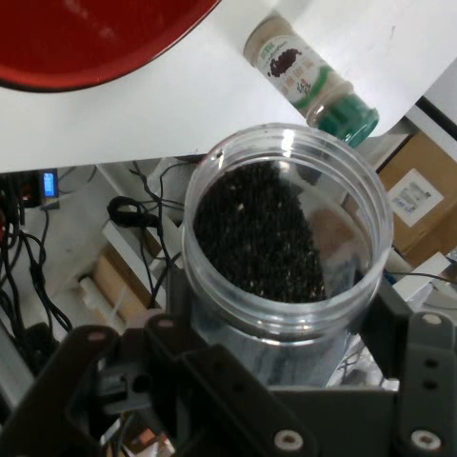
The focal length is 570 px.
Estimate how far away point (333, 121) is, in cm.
37.7
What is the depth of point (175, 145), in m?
0.452
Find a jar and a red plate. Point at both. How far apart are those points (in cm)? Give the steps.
Jar: at (326, 99), depth ~ 37.9 cm
Red plate: at (54, 45), depth ~ 22.7 cm
Difference in the image plane ~ 14.4 cm
Depth difference = 37.9 - 22.7 = 15.2 cm
Distance = sqrt(difference in the image plane**2 + depth difference**2) = sqrt(14.4**2 + 15.2**2) = 20.9 cm
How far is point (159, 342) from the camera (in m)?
0.136
